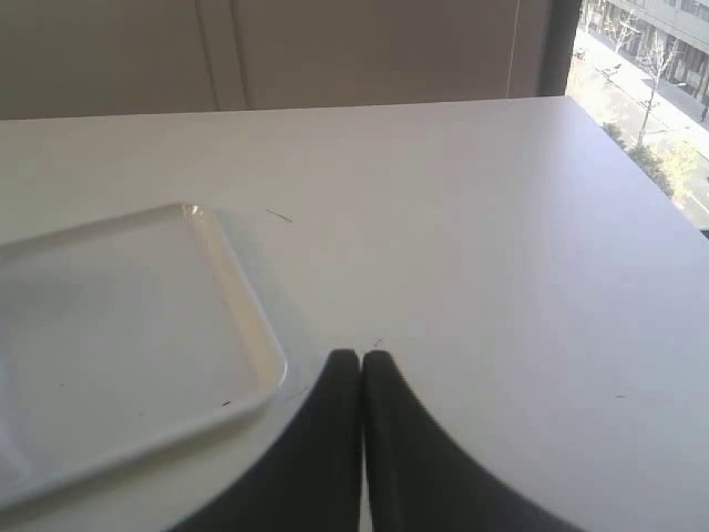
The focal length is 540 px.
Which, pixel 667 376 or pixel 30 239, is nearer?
pixel 667 376

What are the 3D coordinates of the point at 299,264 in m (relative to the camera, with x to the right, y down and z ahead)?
(-0.044, 0.019, 0.451)

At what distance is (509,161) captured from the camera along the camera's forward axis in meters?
0.610

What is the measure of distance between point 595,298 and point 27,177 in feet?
1.845

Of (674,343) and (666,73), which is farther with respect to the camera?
(666,73)

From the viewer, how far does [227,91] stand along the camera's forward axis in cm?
80.9

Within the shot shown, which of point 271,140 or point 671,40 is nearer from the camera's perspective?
point 271,140

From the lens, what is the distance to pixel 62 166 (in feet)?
1.982

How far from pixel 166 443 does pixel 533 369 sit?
0.227m

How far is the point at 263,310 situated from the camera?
403 millimetres

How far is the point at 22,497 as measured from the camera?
0.925 ft

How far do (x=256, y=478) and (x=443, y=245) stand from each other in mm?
411

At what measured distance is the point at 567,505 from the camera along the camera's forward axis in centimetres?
27.8

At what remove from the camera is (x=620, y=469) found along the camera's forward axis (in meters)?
0.295

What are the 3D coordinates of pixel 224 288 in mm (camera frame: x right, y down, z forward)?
(-99, 37, 421)

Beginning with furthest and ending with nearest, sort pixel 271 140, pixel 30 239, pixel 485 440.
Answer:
pixel 271 140
pixel 30 239
pixel 485 440

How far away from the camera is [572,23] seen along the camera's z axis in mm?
802

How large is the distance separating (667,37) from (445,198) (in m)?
1.360

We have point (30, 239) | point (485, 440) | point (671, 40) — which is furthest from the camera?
point (671, 40)

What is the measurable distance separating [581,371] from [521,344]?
0.040m

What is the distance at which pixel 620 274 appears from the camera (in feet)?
1.429

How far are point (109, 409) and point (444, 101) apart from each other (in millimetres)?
660

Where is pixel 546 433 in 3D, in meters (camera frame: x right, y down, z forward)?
(0.110, 0.110, 0.314)
